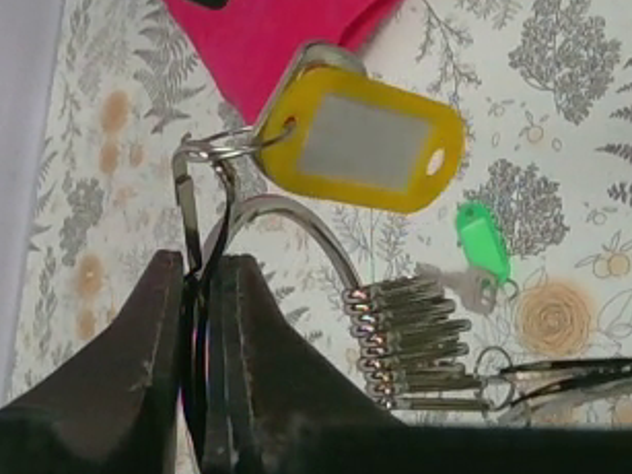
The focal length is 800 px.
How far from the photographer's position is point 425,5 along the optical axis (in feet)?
1.62

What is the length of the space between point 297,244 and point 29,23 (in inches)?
16.91

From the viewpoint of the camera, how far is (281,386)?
8.5 centimetres

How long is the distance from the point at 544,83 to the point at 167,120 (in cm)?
31.6

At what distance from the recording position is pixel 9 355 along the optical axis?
0.76 m

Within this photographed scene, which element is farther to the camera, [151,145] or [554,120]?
[151,145]

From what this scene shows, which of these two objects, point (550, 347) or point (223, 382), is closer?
point (223, 382)

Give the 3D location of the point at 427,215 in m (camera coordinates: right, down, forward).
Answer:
(0.063, -0.013, 0.478)

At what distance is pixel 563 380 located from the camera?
41.9 centimetres

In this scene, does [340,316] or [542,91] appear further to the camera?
[340,316]

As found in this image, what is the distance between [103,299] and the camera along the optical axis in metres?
0.67

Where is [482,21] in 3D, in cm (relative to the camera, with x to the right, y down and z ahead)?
(9.5, -12.5, 46.9)

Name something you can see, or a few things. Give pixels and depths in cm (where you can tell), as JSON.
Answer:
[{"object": "keyring", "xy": [194, 205]}, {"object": "yellow key tag", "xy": [359, 139], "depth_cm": 13.5}]

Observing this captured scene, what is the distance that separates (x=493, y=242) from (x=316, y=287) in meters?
0.13

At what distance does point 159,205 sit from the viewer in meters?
0.64

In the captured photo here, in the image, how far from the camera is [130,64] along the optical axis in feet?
2.25

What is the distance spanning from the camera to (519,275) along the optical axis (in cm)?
44.0

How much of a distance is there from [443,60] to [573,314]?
0.539 feet
